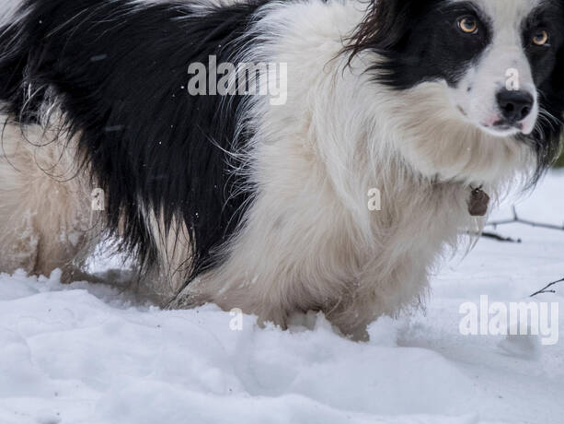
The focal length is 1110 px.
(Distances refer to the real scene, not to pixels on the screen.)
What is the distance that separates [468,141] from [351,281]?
75 centimetres

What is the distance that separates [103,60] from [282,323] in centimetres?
144

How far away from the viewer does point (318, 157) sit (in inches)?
173

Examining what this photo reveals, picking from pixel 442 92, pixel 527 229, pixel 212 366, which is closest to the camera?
pixel 212 366

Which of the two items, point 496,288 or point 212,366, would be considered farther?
point 496,288

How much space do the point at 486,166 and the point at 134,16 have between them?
1.71m

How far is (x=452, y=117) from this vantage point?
14.1ft

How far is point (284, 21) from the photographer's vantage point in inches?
184

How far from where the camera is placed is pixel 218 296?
15.2 ft

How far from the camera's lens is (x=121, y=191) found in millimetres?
5022

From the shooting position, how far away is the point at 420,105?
14.2ft

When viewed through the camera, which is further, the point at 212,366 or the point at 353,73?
the point at 353,73

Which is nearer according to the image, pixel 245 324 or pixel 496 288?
pixel 245 324

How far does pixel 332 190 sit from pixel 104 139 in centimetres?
119

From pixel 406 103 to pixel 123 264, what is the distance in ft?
5.40

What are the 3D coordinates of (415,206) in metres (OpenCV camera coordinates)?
(0.53, -0.02, 4.48)

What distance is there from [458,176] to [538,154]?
40cm

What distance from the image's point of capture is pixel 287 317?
15.2 ft

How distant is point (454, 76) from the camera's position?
13.9 ft

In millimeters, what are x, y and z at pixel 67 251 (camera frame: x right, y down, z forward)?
(-1002, 183, 5171)

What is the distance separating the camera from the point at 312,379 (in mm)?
3637

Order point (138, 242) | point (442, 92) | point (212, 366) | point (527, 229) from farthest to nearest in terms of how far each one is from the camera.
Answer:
point (527, 229), point (138, 242), point (442, 92), point (212, 366)

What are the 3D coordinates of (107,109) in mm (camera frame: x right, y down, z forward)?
(-786, -460, 4932)
